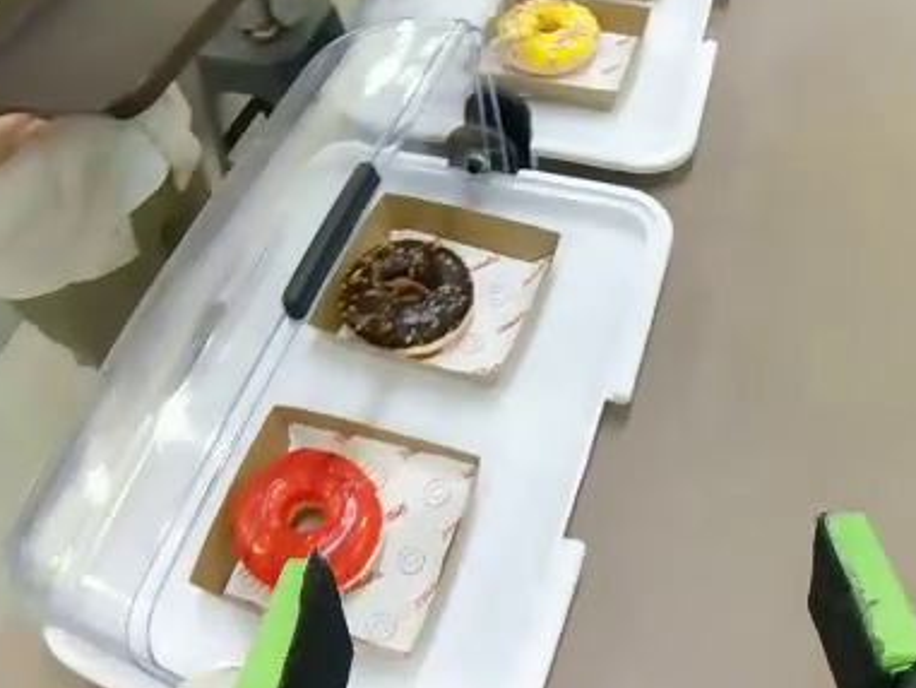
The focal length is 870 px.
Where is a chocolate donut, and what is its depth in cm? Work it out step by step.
Pixel: (407, 297)
Endpoints: (340, 297), (472, 297)
Span in pixels = 472 - 340 = 132 px
Real span ≈ 9.1 cm
Depth = focal length · real span / span in pixels = 870 · 9.1 / 132 = 60.0 cm
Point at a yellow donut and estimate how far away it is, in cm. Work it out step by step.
Pixel: (551, 34)
Endpoints: (498, 37), (599, 37)
Span in pixels = 599 - 498 = 101 px
Real span ≈ 9.1 cm
Depth = focal length · real span / span in pixels = 870 · 9.1 / 101 = 78.4 cm
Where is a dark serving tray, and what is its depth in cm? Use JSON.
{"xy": [92, 34], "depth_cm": 56.7}
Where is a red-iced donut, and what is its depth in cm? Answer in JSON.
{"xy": [311, 501], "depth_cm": 50.5}
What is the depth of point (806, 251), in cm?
63.5
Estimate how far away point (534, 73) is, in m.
0.75
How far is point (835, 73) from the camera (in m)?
0.76
